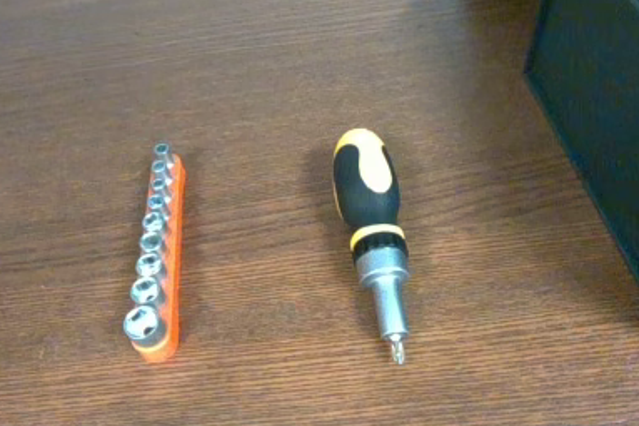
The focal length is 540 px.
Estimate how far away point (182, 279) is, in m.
0.264
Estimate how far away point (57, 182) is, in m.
0.315
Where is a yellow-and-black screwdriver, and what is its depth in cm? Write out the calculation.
Location: (364, 174)
Edges: (353, 252), (403, 239)
Apparent size = √((403 - 353)² + (252 - 239)²) = 52 px
Real size ≈ 2.2 cm
Depth = focal length · real size / apparent size = 540 · 2.2 / 52 = 22.8 cm
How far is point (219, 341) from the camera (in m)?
0.242
